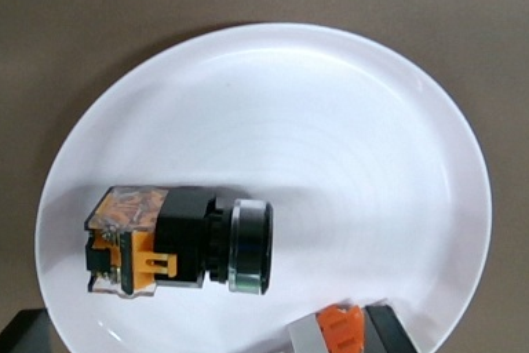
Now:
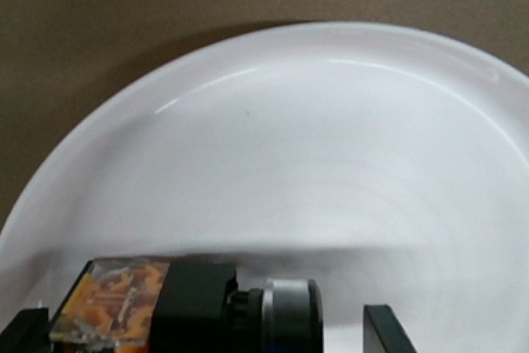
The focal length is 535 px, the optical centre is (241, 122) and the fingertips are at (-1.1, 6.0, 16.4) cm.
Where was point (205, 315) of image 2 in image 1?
[193, 217]
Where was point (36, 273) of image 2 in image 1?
[74, 195]
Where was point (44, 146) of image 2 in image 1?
[82, 106]
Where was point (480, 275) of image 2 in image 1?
[393, 215]
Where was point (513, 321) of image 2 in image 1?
[417, 250]
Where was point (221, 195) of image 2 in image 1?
[207, 143]
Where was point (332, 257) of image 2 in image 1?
[286, 193]
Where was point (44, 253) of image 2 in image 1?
[79, 185]
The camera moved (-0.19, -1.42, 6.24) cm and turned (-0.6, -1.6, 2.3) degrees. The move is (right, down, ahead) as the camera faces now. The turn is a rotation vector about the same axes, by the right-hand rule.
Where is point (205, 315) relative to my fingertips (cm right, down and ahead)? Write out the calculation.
In image 1: (193, 217)
Lens distortion: small
With the camera's turn undone = (193, 217) rotated by (0.6, 1.6, -2.3) degrees = (212, 213)
Disparity in y = 213 - 315 = -102 px
Pixels from centre = 213 - 122 = 91 px
Depth = (focal length * move down - pixels from centre * move ahead) / disparity = (535 * (-1.42) - 91 * 6.24) / (-102) = (-759.7 - 567.84) / (-102) = -1327.54 / (-102) = 13.0 cm
Right of the camera = (x - centre x) * depth / focal length = (205 - 241) * 13.0 / 535 = -0.9 cm
Down from the camera = (y - centre y) * depth / focal length = (315 - 122) * 13.0 / 535 = 4.7 cm
Offset = (right, down, depth) - fingertips = (-0.9, 4.7, 13.0) - (-1.1, 6.0, 16.4) = (0.2, -1.3, -3.4) cm
Is that point where the fingertips would close? maybe
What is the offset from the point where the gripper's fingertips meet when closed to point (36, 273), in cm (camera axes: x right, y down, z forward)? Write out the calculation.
In image 1: (74, 195)
Lens distortion: small
With the camera's turn undone = (74, 195) rotated by (0.6, 1.6, -2.3) degrees = (93, 195)
Disparity in y = 195 - 273 = -78 px
Pixels from centre = 195 - 122 = 73 px
Depth = (focal length * move down - pixels from centre * move ahead) / disparity = (535 * (-1.42) - 73 * 6.24) / (-78) = (-759.7 - 455.52) / (-78) = -1215.22 / (-78) = 15.6 cm
Right of the camera = (x - centre x) * depth / focal length = (36 - 241) * 15.6 / 535 = -6.0 cm
Down from the camera = (y - centre y) * depth / focal length = (273 - 122) * 15.6 / 535 = 4.4 cm
Offset = (right, down, depth) - fingertips = (-6.0, 4.4, 15.6) - (-1.1, 6.0, 16.4) = (-4.9, -1.6, -0.8) cm
Is that point where the fingertips would close? maybe
